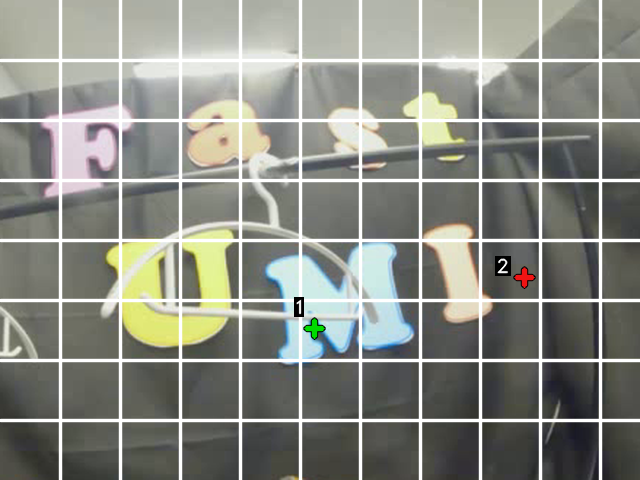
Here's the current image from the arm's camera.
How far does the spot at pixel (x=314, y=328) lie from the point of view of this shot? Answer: 114 centimetres
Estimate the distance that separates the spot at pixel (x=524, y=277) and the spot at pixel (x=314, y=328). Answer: 66 centimetres
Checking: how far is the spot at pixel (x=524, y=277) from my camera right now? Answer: 130 centimetres
